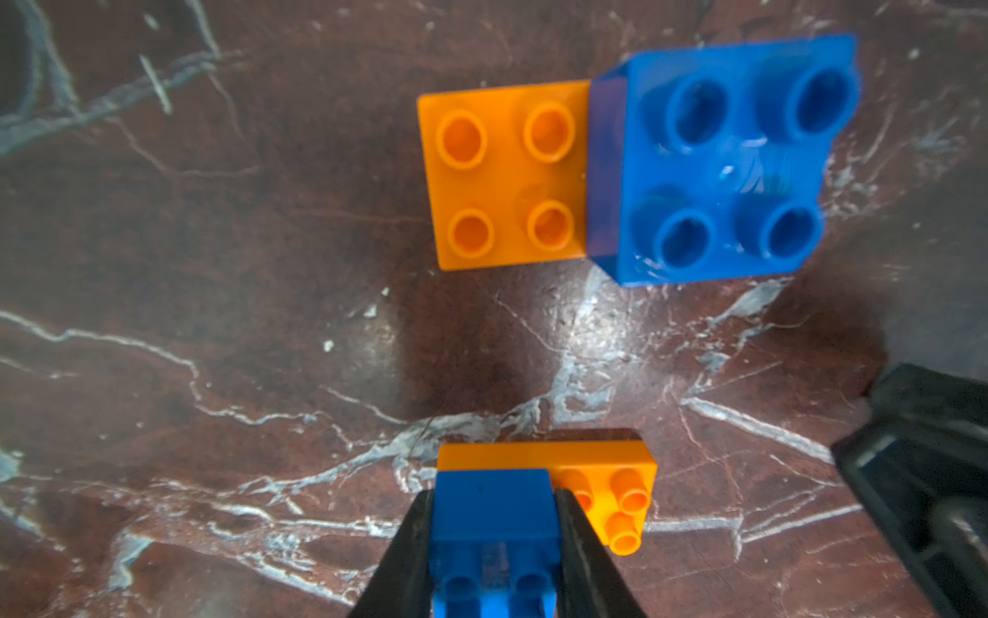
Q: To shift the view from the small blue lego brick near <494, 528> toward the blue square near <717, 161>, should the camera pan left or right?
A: right
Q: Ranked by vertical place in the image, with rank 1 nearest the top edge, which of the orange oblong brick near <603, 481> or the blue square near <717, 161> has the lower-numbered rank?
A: the blue square
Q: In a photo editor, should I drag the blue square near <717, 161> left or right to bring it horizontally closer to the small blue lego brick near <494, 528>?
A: left
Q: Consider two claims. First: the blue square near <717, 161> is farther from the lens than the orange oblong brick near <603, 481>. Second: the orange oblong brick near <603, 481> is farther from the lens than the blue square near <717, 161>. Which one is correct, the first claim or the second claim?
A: the second claim
